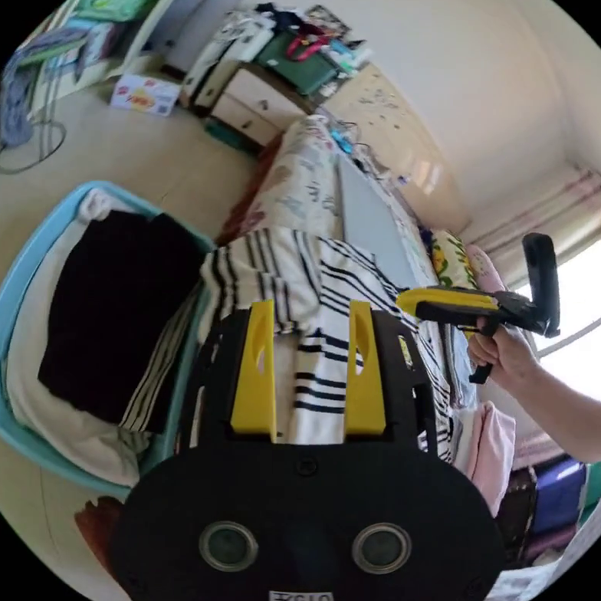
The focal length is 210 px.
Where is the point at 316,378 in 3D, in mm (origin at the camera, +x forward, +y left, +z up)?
(330, -24, -124)

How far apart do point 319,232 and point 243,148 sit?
1474 mm

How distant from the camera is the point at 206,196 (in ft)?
3.68

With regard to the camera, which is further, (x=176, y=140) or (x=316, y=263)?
(x=176, y=140)

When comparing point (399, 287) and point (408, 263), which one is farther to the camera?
point (408, 263)

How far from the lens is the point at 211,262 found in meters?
0.38

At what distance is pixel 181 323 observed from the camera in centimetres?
46.9

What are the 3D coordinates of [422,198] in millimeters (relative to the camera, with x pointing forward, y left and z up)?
(2298, -1556, 1312)

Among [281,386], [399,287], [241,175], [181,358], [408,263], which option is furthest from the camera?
[241,175]

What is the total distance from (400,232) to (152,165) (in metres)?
1.65

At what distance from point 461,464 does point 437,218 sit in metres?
2.97

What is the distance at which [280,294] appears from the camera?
37.4cm

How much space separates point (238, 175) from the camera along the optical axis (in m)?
1.36

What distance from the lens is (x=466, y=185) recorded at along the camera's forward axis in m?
2.03

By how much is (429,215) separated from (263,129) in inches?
92.46

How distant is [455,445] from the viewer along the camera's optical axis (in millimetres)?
566

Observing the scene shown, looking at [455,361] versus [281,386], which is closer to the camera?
[281,386]

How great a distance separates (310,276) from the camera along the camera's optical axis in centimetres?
45.2

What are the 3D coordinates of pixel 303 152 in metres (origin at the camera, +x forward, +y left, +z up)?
(0.817, -0.004, 0.649)

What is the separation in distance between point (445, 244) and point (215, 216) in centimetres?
214.3

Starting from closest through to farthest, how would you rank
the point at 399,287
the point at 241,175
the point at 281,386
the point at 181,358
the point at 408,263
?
the point at 281,386 → the point at 181,358 → the point at 399,287 → the point at 408,263 → the point at 241,175

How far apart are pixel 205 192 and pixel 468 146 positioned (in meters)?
2.80

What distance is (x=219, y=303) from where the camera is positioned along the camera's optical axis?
35.3 centimetres
